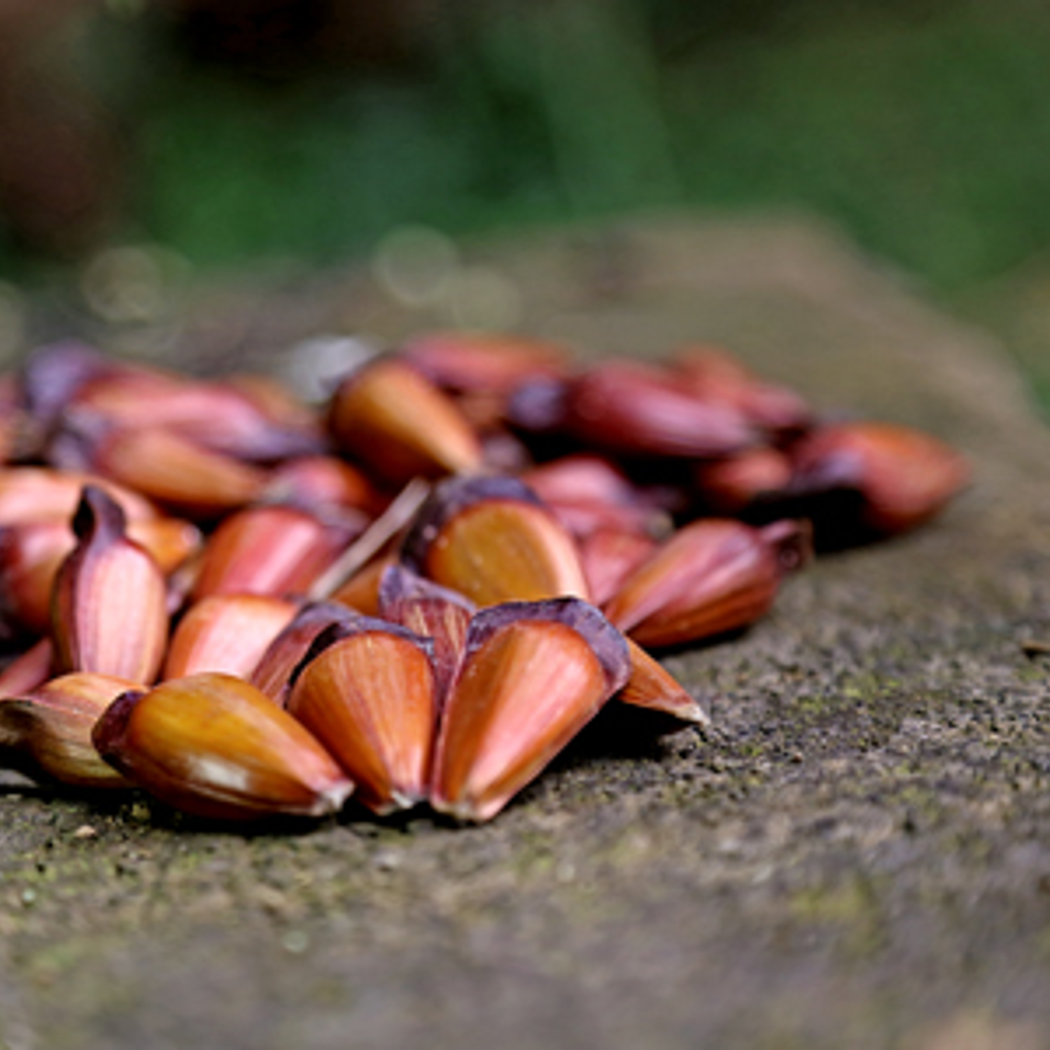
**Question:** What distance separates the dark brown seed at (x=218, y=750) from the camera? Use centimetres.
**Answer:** It's roughly 33.2 cm from the lens.

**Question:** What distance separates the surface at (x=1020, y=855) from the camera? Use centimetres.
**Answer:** It's roughly 30.2 cm from the lens.

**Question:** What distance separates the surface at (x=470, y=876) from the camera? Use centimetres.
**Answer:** It's roughly 31.2 cm from the lens.

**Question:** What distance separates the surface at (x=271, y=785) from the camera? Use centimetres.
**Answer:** It's roughly 33.0 cm from the lens.

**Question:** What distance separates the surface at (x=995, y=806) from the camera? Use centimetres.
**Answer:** It's roughly 31.6 cm from the lens.

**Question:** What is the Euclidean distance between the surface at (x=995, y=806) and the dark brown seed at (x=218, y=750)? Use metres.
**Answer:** I get 0.114 m.

